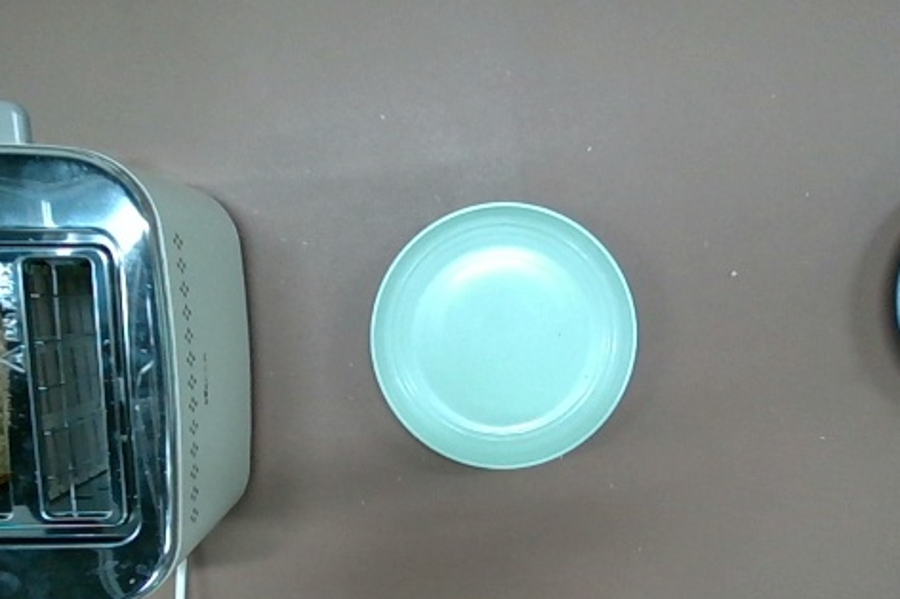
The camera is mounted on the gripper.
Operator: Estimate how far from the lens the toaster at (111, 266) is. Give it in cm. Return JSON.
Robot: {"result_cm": 38.0}
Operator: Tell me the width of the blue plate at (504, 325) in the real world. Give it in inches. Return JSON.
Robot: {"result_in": 7.9}
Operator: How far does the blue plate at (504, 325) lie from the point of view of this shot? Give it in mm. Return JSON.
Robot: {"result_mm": 568}
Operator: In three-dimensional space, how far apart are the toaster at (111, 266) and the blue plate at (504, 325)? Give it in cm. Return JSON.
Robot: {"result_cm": 28.2}
